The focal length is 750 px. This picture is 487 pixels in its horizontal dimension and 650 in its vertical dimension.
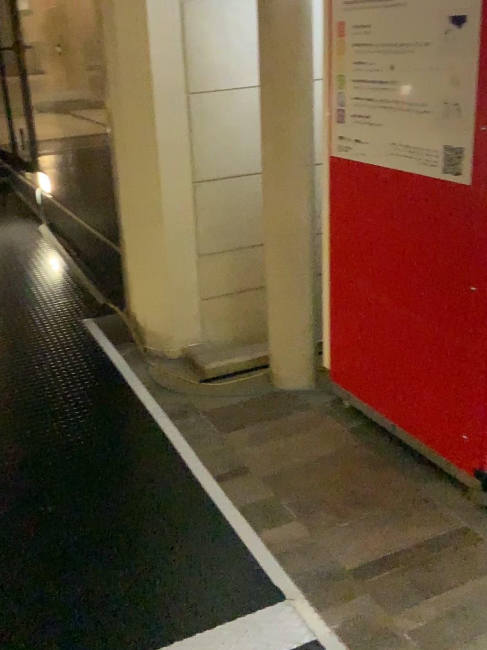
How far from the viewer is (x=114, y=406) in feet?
10.00

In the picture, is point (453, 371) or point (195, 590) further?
point (453, 371)

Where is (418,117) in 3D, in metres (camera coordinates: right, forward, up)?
(0.56, 2.37, 0.66)

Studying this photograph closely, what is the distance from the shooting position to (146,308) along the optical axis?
368 centimetres

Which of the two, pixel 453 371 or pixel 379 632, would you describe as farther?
pixel 453 371

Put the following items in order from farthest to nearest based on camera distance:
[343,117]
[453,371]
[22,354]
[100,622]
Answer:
1. [22,354]
2. [343,117]
3. [453,371]
4. [100,622]

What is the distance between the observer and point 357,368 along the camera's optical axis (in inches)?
119

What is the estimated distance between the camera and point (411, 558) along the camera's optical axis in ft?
7.58

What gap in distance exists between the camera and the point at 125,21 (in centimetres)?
314

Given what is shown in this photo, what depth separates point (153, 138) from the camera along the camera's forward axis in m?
3.30

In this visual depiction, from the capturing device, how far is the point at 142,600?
6.90 feet

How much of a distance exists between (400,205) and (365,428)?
0.93 m

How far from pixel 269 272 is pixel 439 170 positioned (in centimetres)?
100

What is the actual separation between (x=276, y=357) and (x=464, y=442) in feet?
3.29

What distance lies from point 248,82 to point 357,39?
0.94 m

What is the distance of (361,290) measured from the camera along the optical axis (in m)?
2.88

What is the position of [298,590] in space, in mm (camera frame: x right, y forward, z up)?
(151, 2169, -740)

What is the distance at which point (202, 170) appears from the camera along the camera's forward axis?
11.3 feet

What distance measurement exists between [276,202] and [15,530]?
5.18 ft

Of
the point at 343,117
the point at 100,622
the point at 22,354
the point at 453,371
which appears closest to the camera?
the point at 100,622

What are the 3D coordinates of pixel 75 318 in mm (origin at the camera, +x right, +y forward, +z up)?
(-860, 3813, 32)

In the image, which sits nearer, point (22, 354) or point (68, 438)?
point (68, 438)

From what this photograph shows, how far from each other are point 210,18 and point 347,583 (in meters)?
2.37
